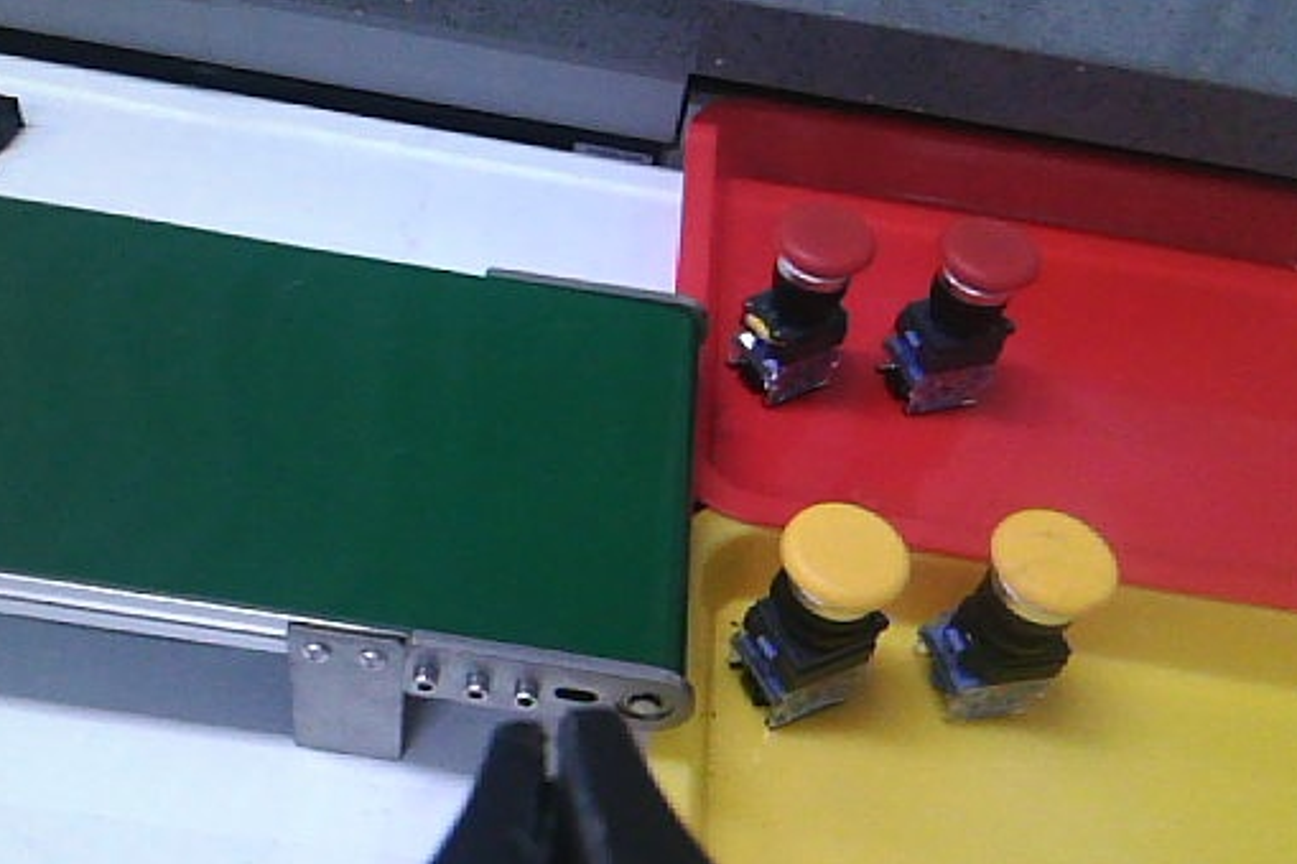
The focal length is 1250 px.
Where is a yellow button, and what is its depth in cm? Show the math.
Pixel: (844, 554)
Edge pixels: (819, 506), (871, 611)
Apparent size = √((871 - 819)² + (611 - 506)²) = 117 px
Real size ≈ 3.6 cm
Distance = focal length × real size / apparent size = 1250 × 3.6 / 117 = 38.5 cm
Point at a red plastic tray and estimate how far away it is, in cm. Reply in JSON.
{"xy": [1178, 401], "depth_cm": 53.0}
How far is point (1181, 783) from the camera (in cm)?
41.3
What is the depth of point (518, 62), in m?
0.579
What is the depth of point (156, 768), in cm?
38.5
